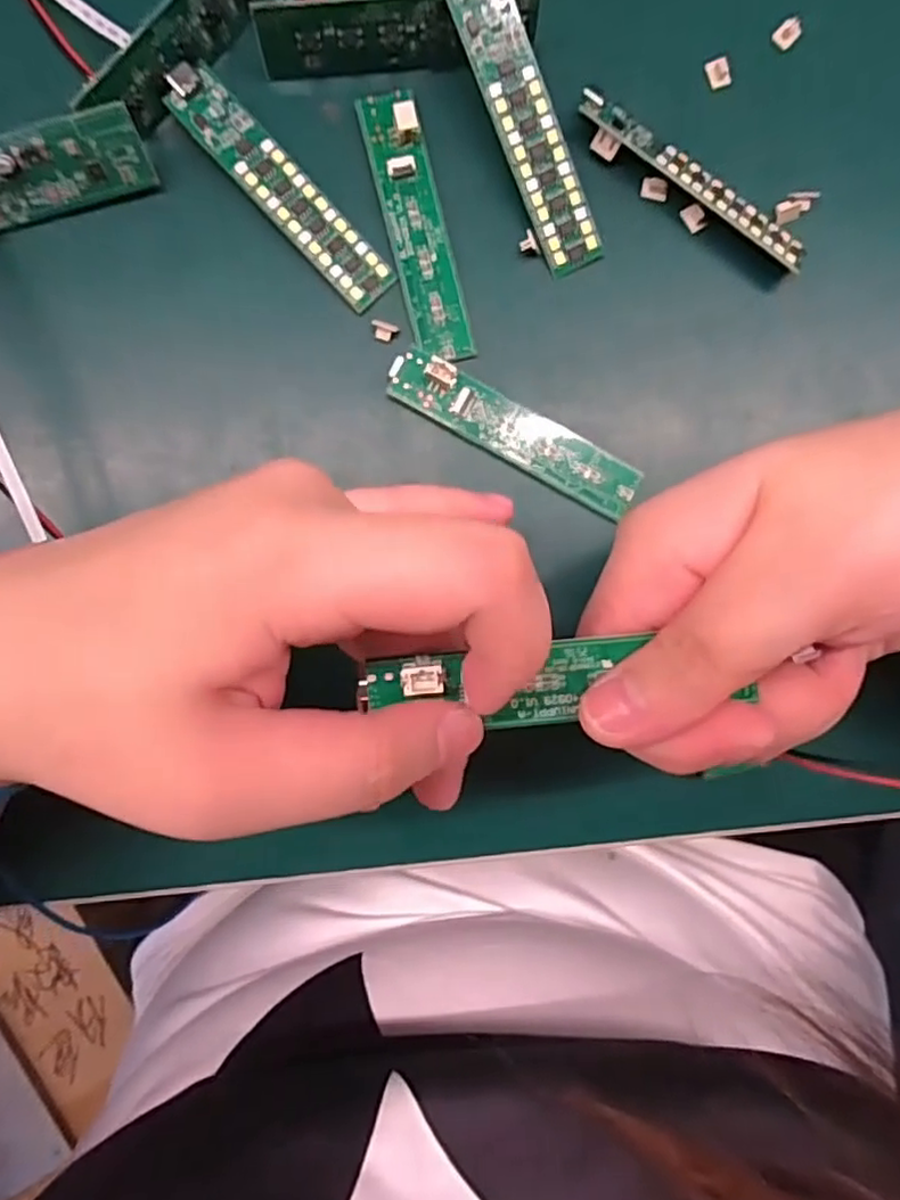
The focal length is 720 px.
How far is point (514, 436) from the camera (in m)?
0.22
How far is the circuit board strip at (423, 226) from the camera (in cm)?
22.0
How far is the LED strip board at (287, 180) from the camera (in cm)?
21.8
